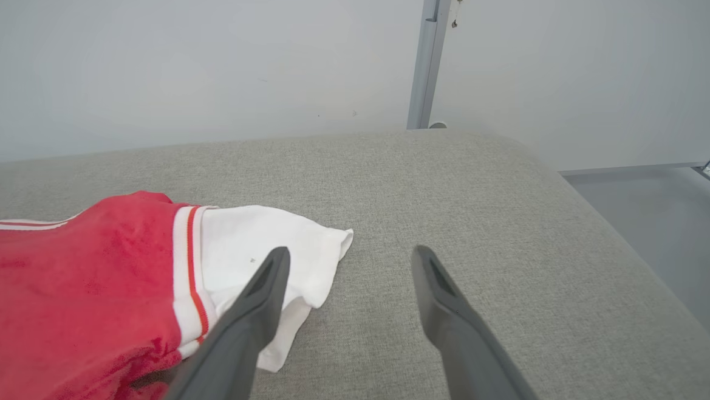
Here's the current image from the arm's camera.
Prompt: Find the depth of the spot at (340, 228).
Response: 25.3 cm

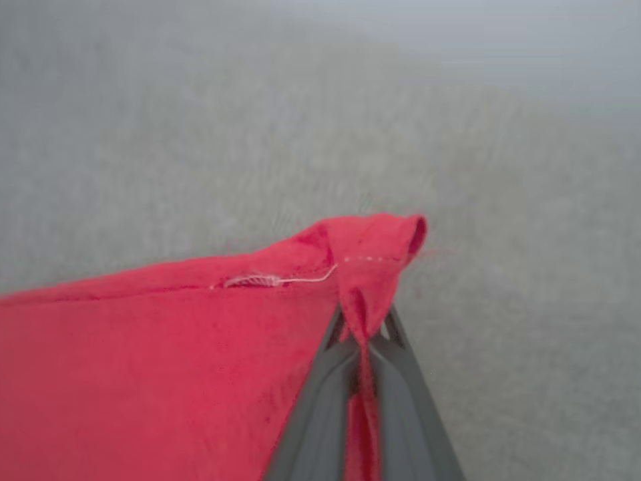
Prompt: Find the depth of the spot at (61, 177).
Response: 19.9 cm

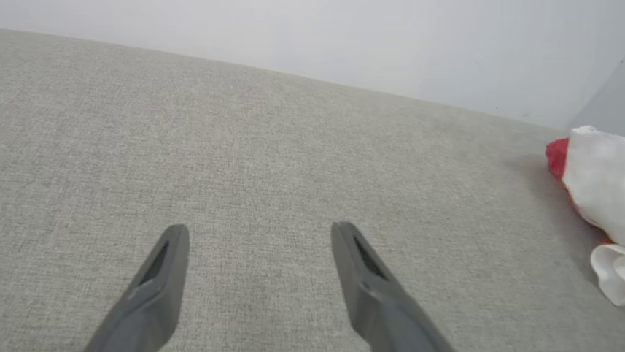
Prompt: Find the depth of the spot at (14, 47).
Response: 29.4 cm

